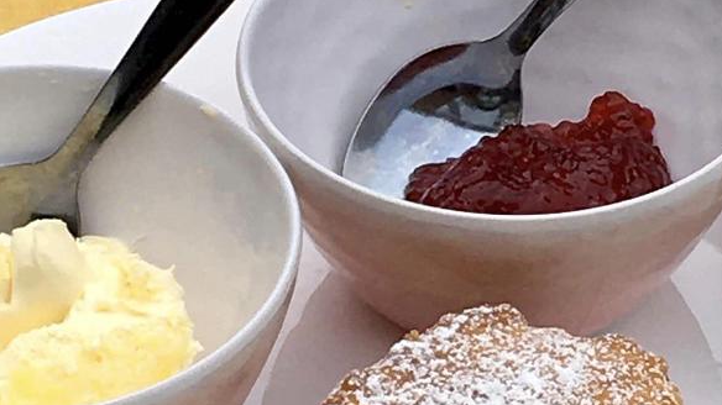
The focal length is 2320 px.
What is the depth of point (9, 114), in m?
0.438
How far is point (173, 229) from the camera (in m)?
0.438
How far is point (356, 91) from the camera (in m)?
0.485
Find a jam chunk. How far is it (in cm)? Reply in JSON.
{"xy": [552, 166], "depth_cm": 43.6}
